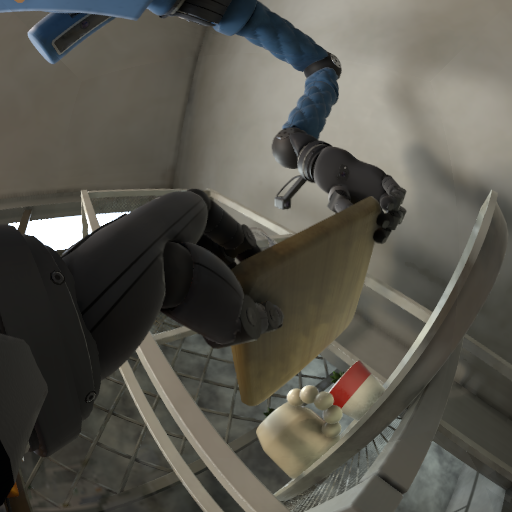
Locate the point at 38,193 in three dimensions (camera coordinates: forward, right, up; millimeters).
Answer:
(1206, -1392, 400)

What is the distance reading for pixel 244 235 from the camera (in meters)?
0.162

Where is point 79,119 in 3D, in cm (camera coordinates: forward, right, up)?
(118.5, -109.8, 84.9)

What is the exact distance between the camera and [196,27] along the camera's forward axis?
4.276ft

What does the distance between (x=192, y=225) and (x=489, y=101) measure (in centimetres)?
86.7

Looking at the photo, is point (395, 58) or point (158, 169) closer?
point (395, 58)

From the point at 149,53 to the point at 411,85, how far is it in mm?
1577

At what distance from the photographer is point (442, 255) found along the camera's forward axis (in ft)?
2.050

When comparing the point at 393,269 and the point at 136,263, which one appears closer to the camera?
the point at 136,263

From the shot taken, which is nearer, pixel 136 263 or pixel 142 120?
pixel 136 263

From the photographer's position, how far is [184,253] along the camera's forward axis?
8.9 cm

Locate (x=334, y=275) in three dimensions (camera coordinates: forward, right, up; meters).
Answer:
(0.230, 0.072, -0.018)

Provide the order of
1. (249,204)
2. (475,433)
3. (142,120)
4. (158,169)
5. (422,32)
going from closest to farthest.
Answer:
(475,433)
(422,32)
(249,204)
(142,120)
(158,169)

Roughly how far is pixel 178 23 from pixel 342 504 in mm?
2140

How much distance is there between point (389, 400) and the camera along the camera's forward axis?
0.435 ft

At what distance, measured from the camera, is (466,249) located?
31.9cm

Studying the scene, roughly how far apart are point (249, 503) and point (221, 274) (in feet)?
0.577

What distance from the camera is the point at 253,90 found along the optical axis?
1107 mm

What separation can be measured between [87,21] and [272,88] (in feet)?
2.924

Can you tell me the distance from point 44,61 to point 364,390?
2.030 m

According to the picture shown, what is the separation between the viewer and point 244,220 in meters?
1.279

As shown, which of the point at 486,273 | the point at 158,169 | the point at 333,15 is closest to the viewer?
the point at 486,273

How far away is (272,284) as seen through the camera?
16.8cm
